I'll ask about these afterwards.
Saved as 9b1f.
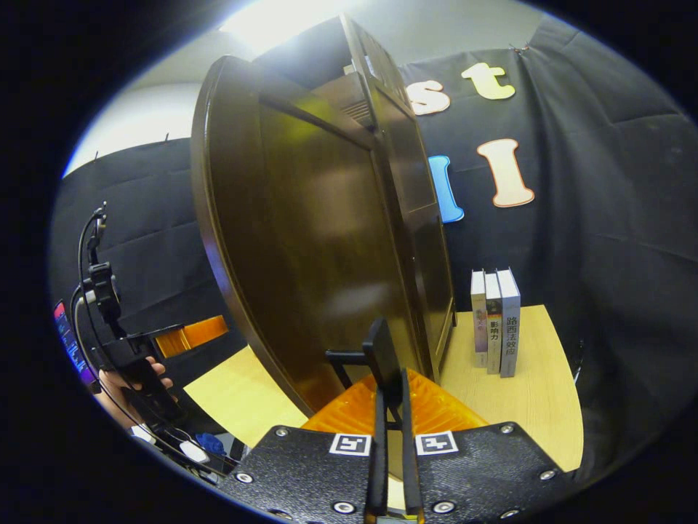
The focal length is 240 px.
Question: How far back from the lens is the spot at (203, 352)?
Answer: Maybe 35.5 cm.

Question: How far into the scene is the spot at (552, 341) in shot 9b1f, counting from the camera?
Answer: The spot at (552, 341) in shot 9b1f sits about 8.5 cm away.

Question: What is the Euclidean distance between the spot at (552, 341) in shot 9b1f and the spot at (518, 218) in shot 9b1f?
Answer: 12.8 cm or so.

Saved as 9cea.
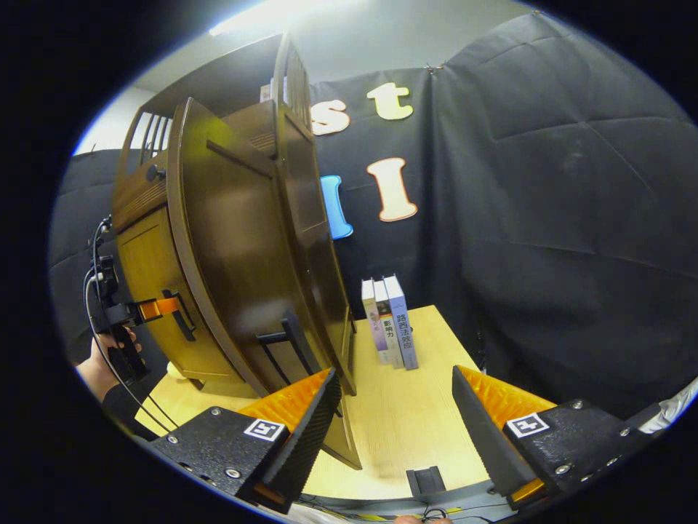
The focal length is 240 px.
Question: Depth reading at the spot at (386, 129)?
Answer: Somewhere near 21.2 cm.

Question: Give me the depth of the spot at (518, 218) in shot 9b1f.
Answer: Approximately 16.2 cm.

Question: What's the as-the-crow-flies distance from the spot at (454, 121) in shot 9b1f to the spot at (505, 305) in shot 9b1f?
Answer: Approximately 20.8 cm.

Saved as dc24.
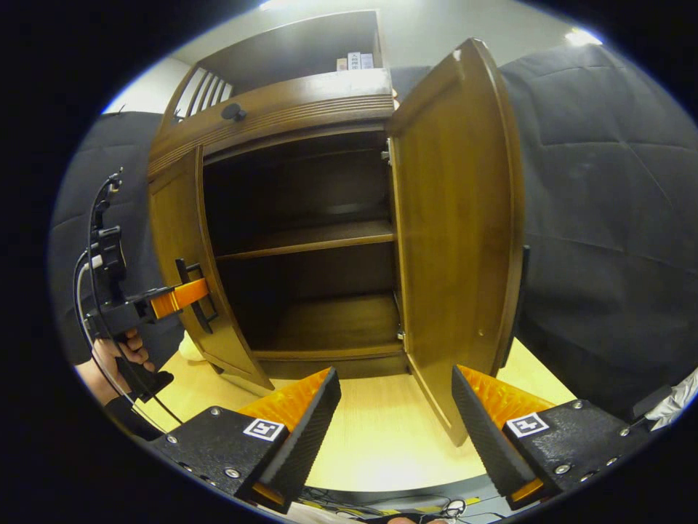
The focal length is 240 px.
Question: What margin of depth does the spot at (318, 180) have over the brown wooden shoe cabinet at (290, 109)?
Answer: It's 8.8 cm deeper.

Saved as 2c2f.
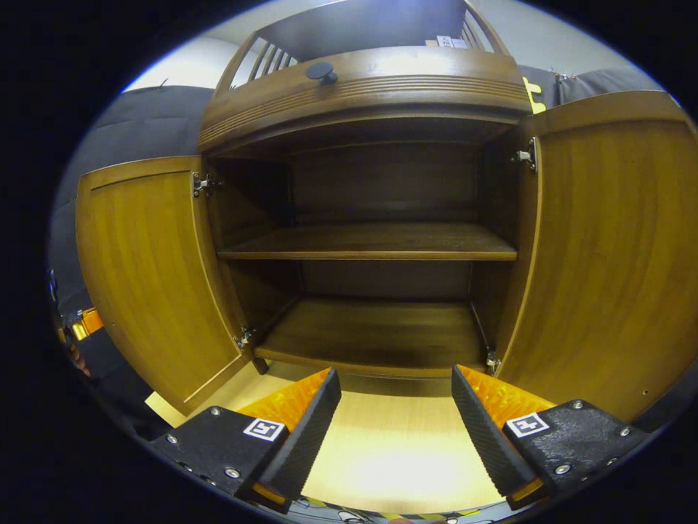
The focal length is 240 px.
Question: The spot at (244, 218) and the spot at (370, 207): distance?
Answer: Roughly 8.5 cm in a straight line.

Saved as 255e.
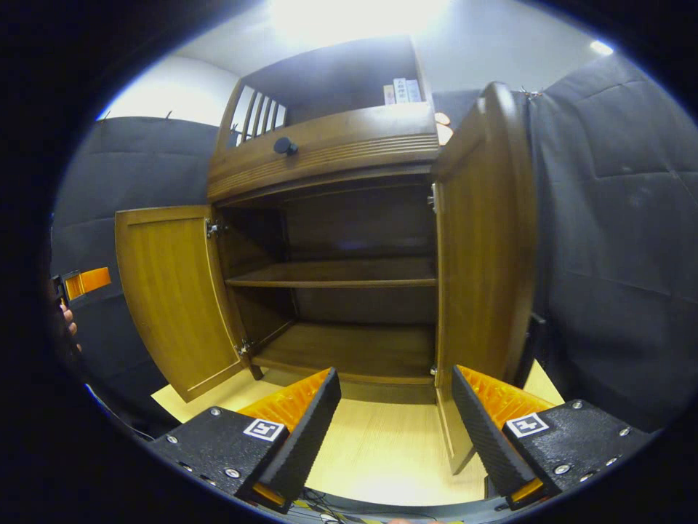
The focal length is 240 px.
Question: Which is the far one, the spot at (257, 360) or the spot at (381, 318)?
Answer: The farther one is the spot at (381, 318).

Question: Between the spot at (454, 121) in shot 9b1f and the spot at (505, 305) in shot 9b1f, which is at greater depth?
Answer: I think the spot at (454, 121) in shot 9b1f.

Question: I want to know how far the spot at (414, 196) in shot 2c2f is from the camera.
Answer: It's 14.6 cm away.

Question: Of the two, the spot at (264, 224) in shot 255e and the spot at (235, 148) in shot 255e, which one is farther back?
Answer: Probably the spot at (264, 224) in shot 255e.

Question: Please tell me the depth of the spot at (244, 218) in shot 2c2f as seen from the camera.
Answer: It's 13.1 cm away.

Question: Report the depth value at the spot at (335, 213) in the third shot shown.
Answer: The spot at (335, 213) in the third shot shown sits about 17.7 cm away.

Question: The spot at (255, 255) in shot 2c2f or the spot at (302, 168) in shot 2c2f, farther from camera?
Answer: It's the spot at (302, 168) in shot 2c2f.

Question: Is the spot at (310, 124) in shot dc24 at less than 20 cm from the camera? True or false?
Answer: true

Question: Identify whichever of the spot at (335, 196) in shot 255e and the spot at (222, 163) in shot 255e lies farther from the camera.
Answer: The spot at (335, 196) in shot 255e lies farther out.

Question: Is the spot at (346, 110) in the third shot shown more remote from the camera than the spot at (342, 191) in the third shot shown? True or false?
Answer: false

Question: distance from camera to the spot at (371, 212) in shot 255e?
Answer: The camera is 18.4 cm from the spot at (371, 212) in shot 255e.

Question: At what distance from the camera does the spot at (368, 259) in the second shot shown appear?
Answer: 23.4 cm from the camera.

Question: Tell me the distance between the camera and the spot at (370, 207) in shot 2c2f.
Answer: Around 15.8 cm.

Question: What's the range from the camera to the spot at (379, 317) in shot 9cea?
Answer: About 10.7 cm from the camera.

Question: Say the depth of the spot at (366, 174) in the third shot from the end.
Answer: About 16.7 cm.

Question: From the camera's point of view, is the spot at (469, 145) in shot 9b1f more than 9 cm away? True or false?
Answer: true

